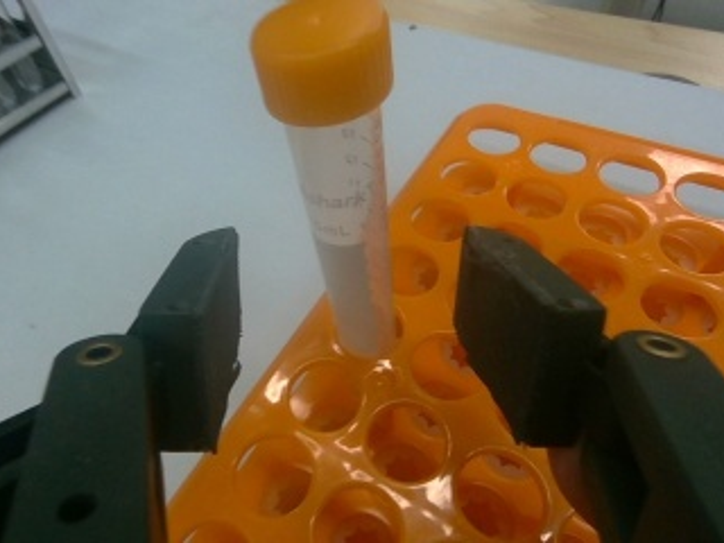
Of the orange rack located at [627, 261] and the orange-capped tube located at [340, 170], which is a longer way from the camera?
The orange rack, it's more distant.

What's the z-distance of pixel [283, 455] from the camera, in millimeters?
Close to 116 millimeters.

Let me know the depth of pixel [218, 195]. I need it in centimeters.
Somewhere near 23.9 centimeters.

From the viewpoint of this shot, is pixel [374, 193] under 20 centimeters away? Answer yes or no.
Yes

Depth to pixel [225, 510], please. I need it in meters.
Close to 0.108 meters.

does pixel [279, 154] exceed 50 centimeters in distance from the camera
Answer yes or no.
No

